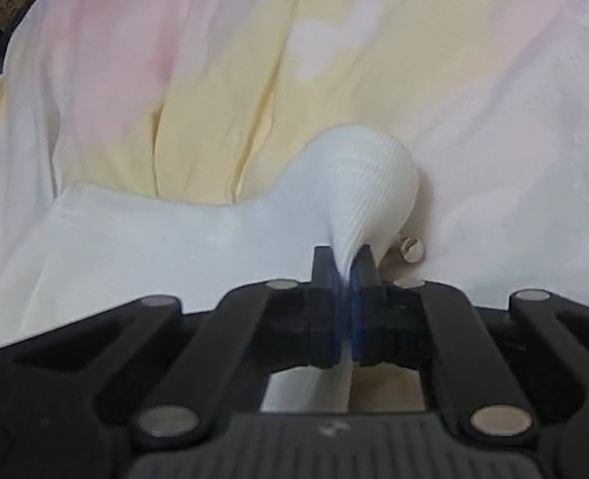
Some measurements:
Query: In this image, is the surface at (555,230) over 10 centimetres away from the camera? Reply YES or NO.
Result: YES.
Query: Could you estimate how far the surface at (384,64) is from the camera in centimeters? Leave out the unit.
Result: 25.4
Query: I'm wondering how far the surface at (555,230) is from the surface at (511,263). [centimeters] Leave out the unit.
Result: 1.8
Query: Distance, the surface at (110,19) to the surface at (362,81) in centimeters? Leave out the unit.
Result: 30.1
